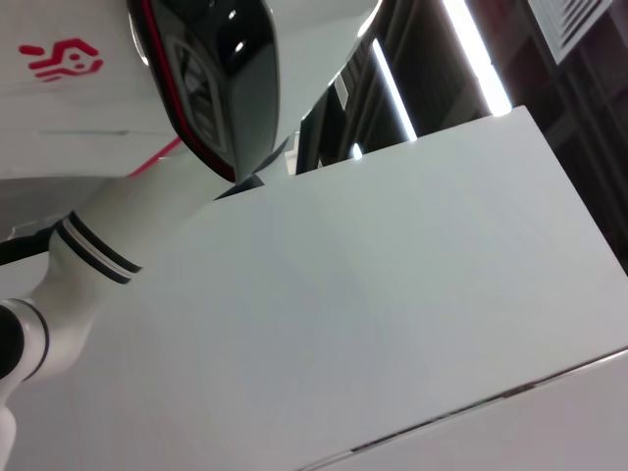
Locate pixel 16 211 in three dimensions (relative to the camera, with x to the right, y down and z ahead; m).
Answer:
(-1.644, -0.141, 3.240)

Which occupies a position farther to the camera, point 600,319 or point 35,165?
point 600,319

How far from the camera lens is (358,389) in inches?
30.27

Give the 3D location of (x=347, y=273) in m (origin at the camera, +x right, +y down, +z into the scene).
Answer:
(0.038, 0.050, 0.828)

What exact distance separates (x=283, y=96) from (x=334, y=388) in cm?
58.3

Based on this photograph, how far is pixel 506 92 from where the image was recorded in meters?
4.139

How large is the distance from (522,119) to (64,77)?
2.677ft

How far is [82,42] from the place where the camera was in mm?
236

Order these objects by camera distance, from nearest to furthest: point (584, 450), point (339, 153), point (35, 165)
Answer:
1. point (35, 165)
2. point (584, 450)
3. point (339, 153)

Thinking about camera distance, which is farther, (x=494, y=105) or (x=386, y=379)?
(x=494, y=105)

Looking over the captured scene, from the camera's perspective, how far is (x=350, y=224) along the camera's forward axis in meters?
0.856

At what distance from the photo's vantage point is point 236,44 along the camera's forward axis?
0.635 ft

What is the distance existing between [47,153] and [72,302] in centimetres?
17.9

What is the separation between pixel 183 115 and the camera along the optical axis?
0.926 feet

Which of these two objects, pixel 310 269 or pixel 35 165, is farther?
pixel 310 269

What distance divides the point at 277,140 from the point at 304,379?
0.535 meters

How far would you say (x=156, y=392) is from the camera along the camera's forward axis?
753 millimetres

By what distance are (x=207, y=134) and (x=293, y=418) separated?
1.788 ft

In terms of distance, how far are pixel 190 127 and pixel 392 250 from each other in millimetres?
583

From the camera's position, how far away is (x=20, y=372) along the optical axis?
0.441m

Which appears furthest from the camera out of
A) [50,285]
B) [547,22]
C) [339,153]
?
[339,153]

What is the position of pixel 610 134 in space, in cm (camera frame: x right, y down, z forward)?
(164.3, -58.1, 339.9)

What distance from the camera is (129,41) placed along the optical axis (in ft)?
0.803
